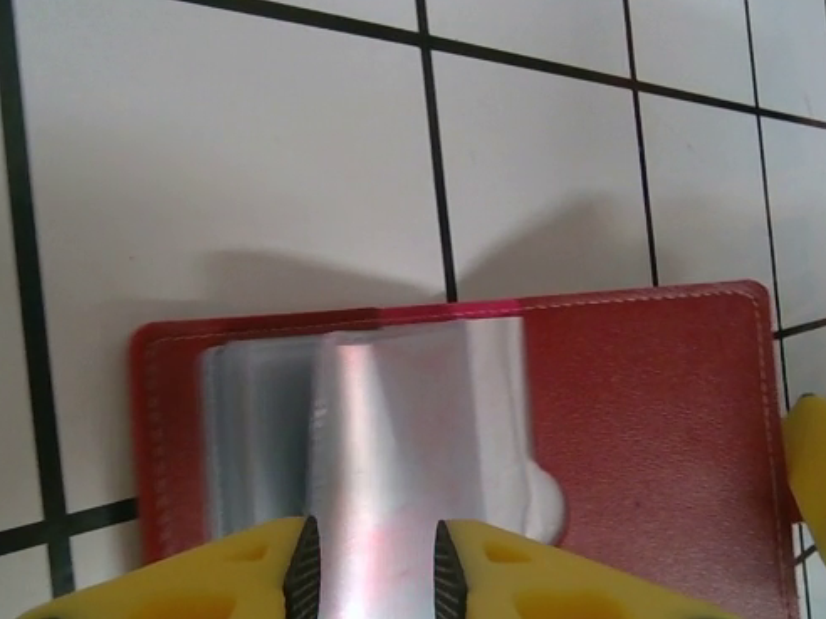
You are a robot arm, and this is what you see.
Q1. I need to center on the red cover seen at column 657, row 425. Shift left or right? Reply in plain English.
A1. Right for the red cover.

Q2. Where along the depth axis is the red cover, counting from the camera? Reply in plain English.
A2. 16.3 centimeters or so.

